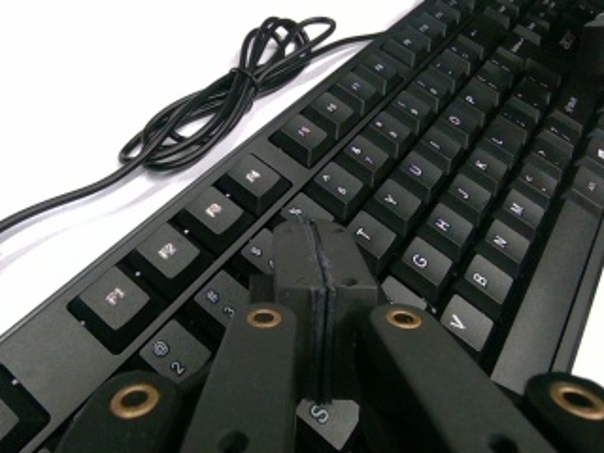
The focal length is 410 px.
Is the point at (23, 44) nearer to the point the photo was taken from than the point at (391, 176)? No.
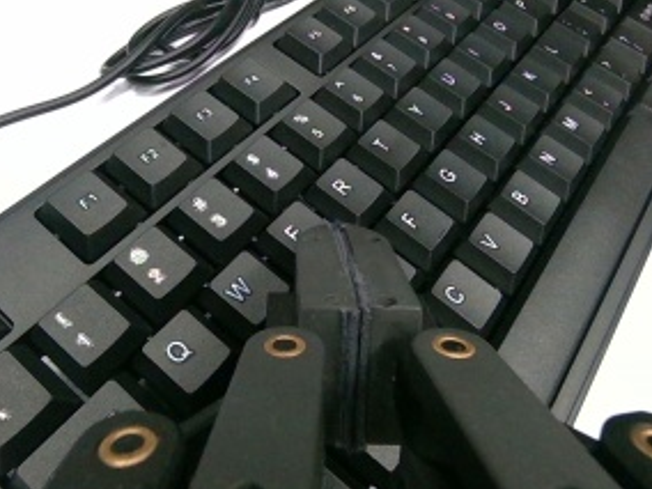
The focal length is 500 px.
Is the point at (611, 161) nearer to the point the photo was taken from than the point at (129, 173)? No.
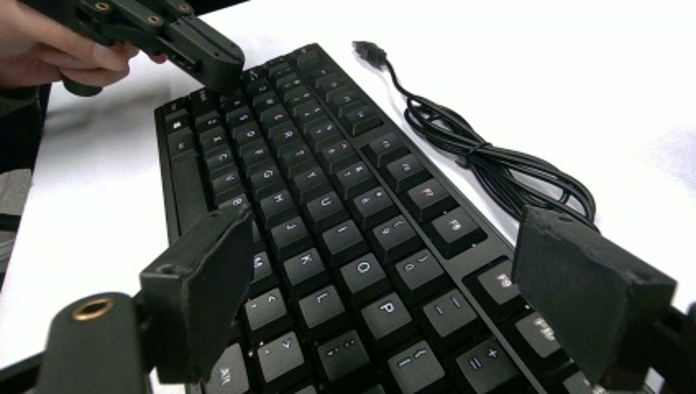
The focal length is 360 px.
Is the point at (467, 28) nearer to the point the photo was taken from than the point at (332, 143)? No.
